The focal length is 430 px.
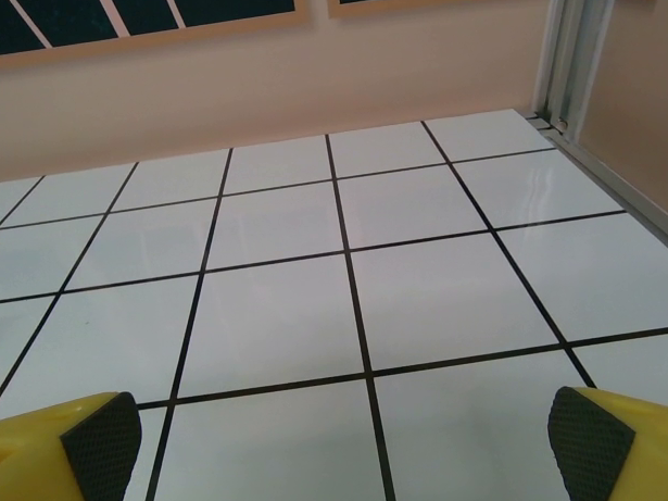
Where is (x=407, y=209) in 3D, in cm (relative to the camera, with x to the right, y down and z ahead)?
(5.6, -3.1, 32.6)

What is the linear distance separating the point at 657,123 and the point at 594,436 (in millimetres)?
376

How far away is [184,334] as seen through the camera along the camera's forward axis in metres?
0.251

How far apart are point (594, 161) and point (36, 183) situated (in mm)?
538

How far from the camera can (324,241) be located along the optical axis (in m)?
0.306

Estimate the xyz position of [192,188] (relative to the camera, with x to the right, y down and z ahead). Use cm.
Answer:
(-12.8, -5.6, 38.9)

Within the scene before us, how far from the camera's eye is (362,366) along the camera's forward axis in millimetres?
219

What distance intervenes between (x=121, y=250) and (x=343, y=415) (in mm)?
223

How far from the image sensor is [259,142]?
1.546ft

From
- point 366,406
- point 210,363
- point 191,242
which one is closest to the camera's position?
point 366,406

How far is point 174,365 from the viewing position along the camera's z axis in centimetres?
23.3

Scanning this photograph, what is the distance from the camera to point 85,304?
280 millimetres

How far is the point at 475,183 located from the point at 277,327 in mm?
201

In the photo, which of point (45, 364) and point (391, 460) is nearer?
point (391, 460)

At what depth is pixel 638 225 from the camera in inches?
11.10

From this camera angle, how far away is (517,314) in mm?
234

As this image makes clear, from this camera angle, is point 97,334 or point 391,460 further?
point 97,334

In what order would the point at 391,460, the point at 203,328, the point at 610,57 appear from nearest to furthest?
the point at 391,460 → the point at 203,328 → the point at 610,57

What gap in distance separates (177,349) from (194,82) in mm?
300

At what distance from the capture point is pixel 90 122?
445 millimetres

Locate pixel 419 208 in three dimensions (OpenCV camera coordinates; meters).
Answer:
(0.065, -0.032, 0.325)

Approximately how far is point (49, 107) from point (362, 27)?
1.065 ft

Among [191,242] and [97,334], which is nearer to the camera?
[97,334]
